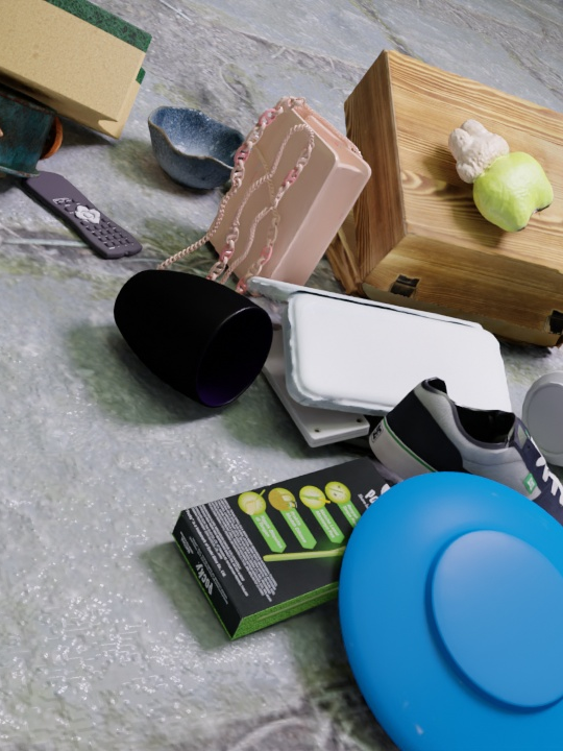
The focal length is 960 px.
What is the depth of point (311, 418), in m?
0.767
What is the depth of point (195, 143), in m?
0.951
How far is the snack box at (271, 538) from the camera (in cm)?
61.9
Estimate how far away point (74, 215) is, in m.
0.832
